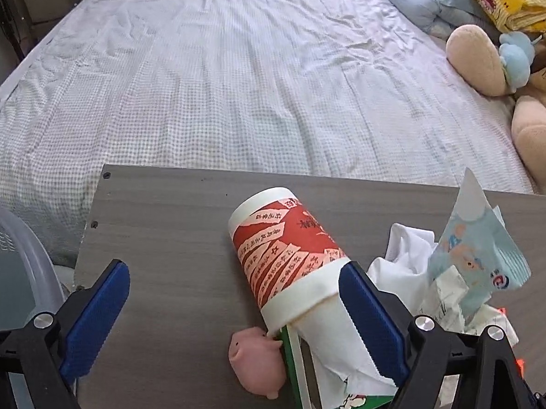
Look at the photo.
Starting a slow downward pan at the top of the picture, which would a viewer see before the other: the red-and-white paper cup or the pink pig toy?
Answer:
the red-and-white paper cup
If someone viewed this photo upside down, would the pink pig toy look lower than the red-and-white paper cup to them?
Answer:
no
